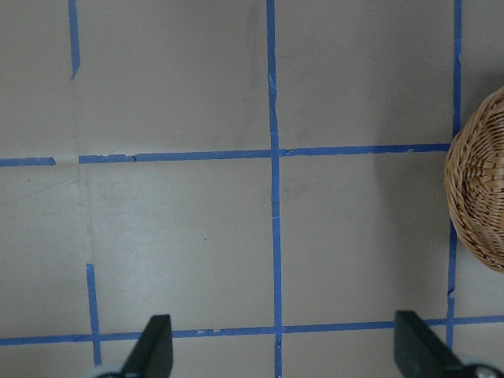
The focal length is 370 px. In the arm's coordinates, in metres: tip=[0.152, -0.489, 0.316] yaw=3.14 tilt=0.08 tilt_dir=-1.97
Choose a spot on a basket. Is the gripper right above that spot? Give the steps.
Basket: pixel (475, 159)
Going straight down, the gripper lands at: (256, 223)
Error right in the picture ≈ 0.276 m
Error up in the picture ≈ 0.075 m
Picture right, in the arm's axes = (cos(yaw), sin(yaw)) = (cos(3.14), sin(3.14)) = (-1.000, 0.002)
Picture up, in the arm's axes = (-sin(yaw), cos(yaw)) = (-0.002, -1.000)
Move = error right · picture right + error up · picture up = 0.276 · (-1.000, 0.002) + 0.075 · (-0.002, -1.000) = (-0.276, -0.074) m
New position = tip + move = (0.152, -0.489) + (-0.276, -0.074) = (-0.124, -0.563) m
Distance to move = √((-0.276)² + (-0.074)²) = 0.286 m
Lined up (within 0.02 m)? 0.286 ≥ 0.02, so no
